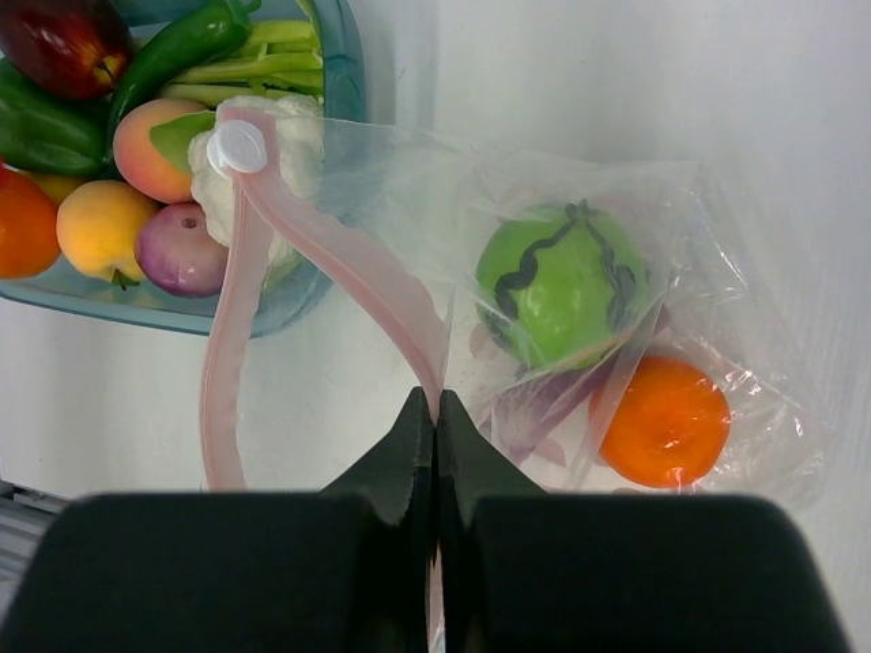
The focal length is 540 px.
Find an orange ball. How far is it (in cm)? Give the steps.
Pixel: (667, 436)
Endpoints: (642, 483), (698, 370)
Apparent size = √((698 − 642)² + (483 − 370)²) = 126 px
Physical size ≈ 7.1 cm
Depth = focal length × physical size ÷ apparent size = 540 × 7.1 ÷ 126 = 30.4 cm
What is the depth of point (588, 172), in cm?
34.1
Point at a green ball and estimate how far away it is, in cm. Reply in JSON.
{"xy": [561, 275], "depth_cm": 26.6}
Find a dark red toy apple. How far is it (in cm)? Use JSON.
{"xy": [71, 46], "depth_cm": 35.6}
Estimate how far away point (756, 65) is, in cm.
30.6
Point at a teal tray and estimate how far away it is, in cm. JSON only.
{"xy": [59, 289], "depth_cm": 41.7}
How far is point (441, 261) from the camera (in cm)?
36.7
